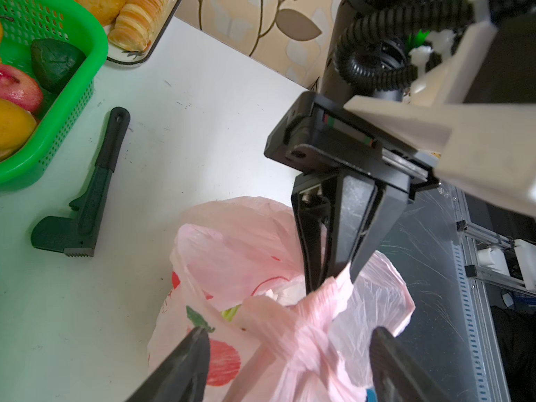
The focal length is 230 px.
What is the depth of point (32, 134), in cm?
24.8
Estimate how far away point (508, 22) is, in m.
0.066
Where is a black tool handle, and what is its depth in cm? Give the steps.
Pixel: (119, 117)
Opposite edges: (104, 167), (122, 107)
Size in the image = sqrt((122 - 104)^2 + (167 - 107)^2) = 63 px
Actual size: about 10.1 cm
Distance = focal length * actual size / size in the image = 230 * 10.1 / 63 = 36.9 cm
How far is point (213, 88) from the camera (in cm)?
48.0
